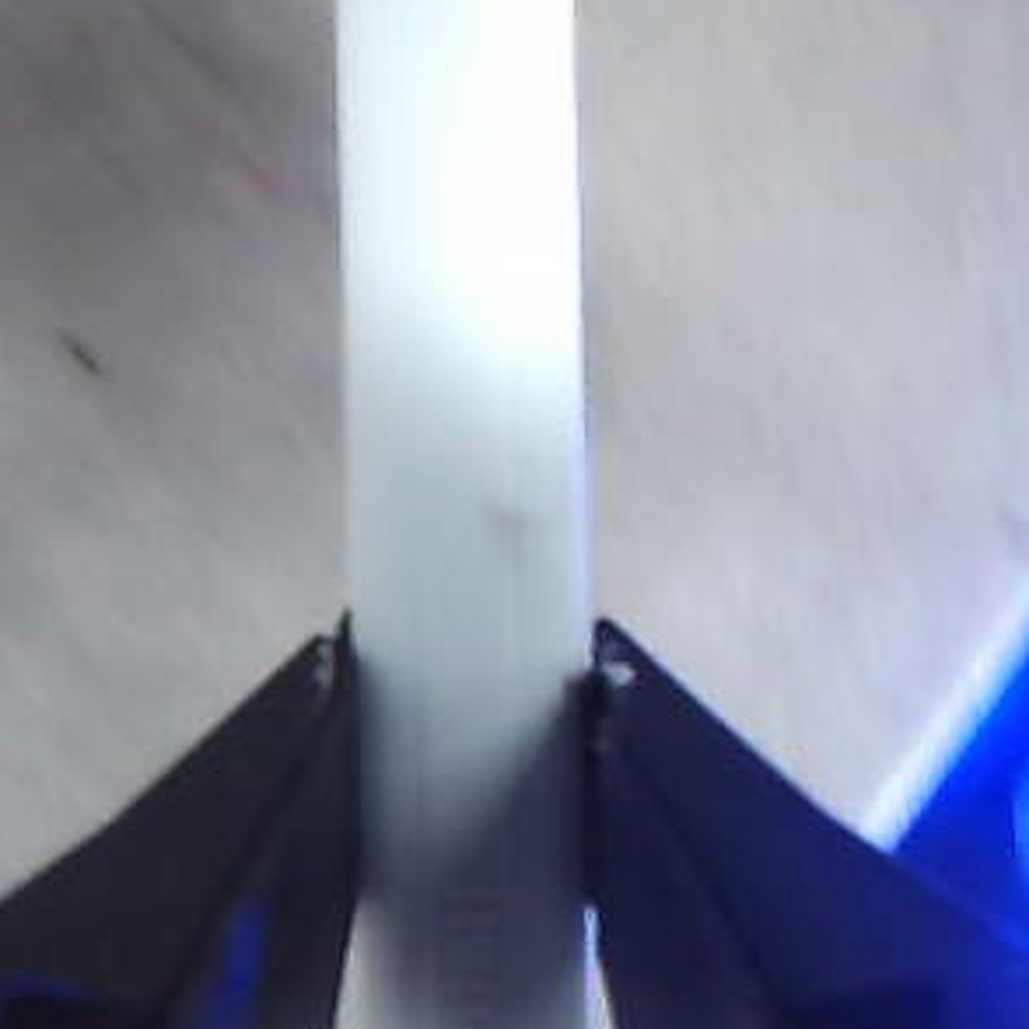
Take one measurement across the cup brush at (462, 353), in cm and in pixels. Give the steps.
Actual size ~ 1.8 cm
Endpoints: (344, 355), (582, 351)
Size in pixels = sqrt((582 - 344)**2 + (355 - 351)**2) = 238 px
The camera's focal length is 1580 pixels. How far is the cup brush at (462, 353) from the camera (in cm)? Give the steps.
Distance from the camera = focal length * actual size / size in pixels = 1580 * 1.8 / 238 = 11.9 cm
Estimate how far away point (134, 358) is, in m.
0.27
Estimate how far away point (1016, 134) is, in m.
0.26
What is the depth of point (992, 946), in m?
0.08
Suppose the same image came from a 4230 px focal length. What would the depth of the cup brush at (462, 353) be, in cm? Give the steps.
Distance from the camera = focal length * actual size / size in pixels = 4230 * 1.8 / 238 = 32.0 cm
